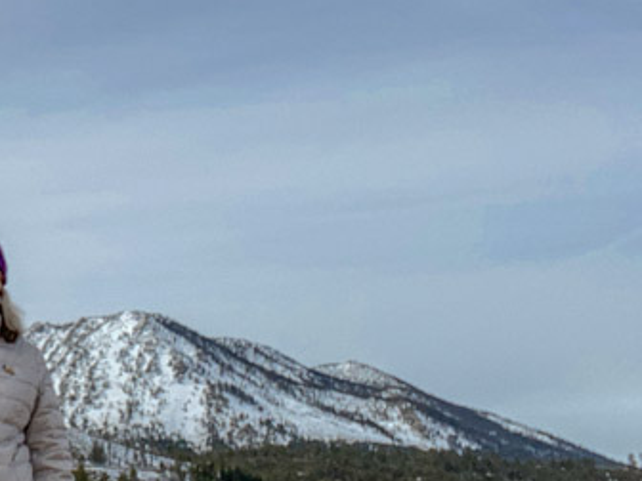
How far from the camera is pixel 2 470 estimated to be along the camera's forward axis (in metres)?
3.61

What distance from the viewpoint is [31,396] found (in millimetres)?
3868

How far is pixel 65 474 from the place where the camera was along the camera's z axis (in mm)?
3929

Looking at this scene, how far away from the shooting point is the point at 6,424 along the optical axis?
12.3ft

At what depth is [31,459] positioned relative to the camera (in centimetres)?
392

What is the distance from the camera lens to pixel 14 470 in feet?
12.0
